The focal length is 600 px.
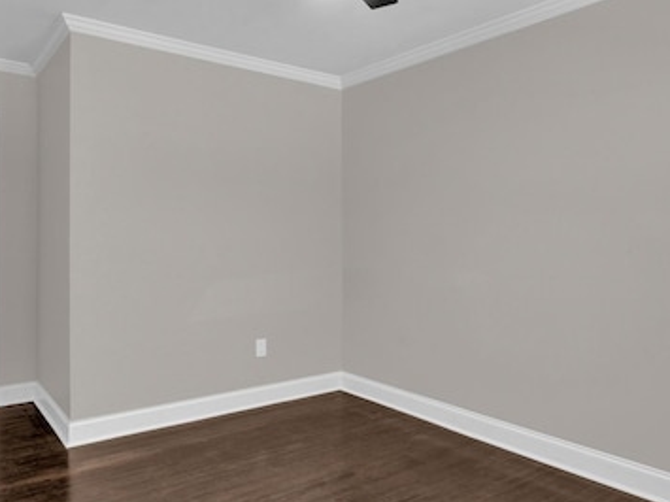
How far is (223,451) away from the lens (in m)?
3.44

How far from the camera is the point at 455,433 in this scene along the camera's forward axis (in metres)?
3.82

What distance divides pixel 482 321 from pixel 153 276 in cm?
210

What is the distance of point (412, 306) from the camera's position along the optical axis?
4193 millimetres

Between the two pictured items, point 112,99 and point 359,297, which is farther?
point 359,297

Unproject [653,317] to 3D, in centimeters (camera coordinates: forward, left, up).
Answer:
(295, -152, -32)

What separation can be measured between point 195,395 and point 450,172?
2.25 m

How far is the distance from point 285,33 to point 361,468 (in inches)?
104

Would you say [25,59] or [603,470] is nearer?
[603,470]

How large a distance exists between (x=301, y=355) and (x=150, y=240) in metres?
1.49

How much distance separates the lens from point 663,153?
9.46 ft

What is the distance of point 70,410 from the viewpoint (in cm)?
349

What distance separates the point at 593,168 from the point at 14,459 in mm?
3511

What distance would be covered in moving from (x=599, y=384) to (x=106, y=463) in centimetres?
265

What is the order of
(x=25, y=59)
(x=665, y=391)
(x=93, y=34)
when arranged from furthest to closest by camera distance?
(x=25, y=59)
(x=93, y=34)
(x=665, y=391)

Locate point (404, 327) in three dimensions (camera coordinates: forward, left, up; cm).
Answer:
(425, -48, -53)

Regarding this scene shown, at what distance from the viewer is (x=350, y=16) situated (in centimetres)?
344

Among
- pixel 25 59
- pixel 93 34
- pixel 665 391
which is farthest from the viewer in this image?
pixel 25 59

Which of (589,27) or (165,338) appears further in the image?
(165,338)

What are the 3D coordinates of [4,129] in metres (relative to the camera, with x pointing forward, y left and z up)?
(4.17, 2.39, 0.88)

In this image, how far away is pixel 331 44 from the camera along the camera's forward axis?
155 inches

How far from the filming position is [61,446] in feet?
11.4

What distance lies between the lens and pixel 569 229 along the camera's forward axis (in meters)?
3.27
